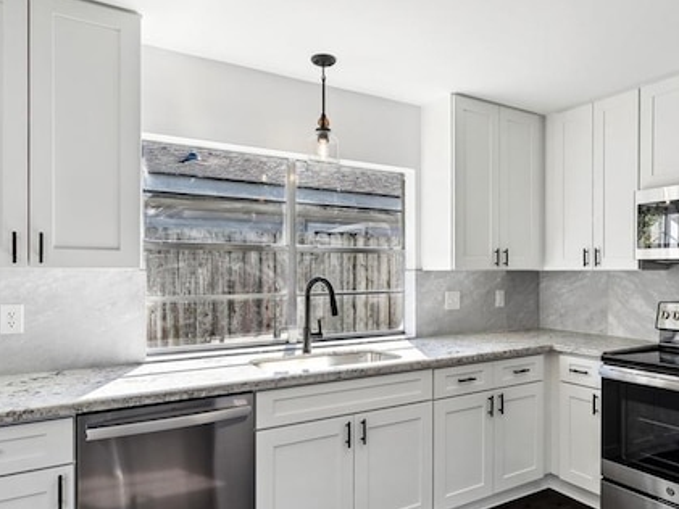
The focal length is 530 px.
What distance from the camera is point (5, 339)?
2.34 m

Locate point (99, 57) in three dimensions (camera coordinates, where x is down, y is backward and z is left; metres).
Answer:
(-0.76, -2.18, 0.92)

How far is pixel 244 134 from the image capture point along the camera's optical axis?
2841 mm

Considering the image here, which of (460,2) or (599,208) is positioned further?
(599,208)

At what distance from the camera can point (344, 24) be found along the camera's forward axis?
89.4 inches

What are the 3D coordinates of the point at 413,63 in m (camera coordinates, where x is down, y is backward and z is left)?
(-0.96, -2.67, -0.38)

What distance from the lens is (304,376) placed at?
7.42 ft

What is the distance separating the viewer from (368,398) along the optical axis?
246cm

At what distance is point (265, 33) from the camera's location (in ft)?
7.87

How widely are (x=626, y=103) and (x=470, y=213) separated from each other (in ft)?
3.56

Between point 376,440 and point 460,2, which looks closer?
point 460,2

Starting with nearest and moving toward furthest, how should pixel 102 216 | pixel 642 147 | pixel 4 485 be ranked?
pixel 4 485 < pixel 102 216 < pixel 642 147

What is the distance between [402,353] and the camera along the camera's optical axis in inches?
112

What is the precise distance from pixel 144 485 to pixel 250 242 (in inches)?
53.6

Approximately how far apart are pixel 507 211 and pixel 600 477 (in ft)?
5.32

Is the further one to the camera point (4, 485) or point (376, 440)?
point (376, 440)

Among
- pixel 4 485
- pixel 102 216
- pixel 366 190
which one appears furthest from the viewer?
pixel 366 190

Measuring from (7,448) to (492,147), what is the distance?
9.15 ft

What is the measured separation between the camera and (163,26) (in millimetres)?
2386

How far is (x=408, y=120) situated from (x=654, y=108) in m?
1.40

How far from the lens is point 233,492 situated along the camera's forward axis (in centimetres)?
216

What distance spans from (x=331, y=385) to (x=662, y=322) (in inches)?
78.7

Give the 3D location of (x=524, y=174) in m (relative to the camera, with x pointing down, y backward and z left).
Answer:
(-0.52, -3.39, -1.22)
